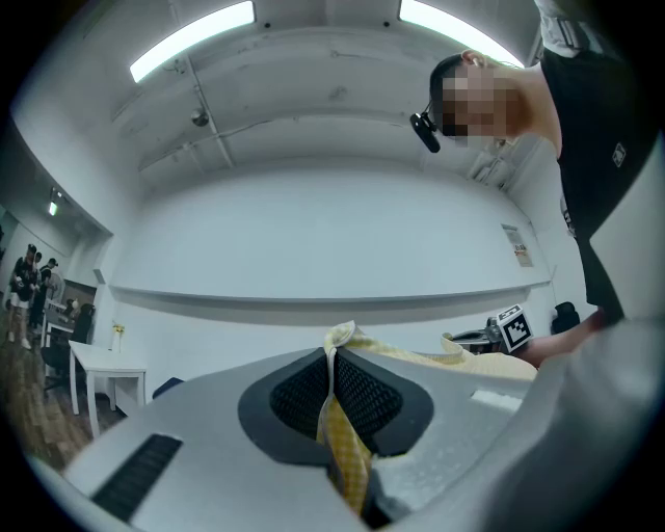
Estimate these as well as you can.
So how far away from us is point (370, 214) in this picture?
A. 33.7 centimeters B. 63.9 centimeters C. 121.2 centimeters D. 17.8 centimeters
C

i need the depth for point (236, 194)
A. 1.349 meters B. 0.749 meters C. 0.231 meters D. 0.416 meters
A

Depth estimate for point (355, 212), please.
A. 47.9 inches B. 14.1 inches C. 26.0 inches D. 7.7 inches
A

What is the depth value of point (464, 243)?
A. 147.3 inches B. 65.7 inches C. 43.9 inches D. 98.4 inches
C

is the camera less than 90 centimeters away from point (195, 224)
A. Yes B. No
B

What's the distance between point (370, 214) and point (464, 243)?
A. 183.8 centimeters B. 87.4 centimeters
B

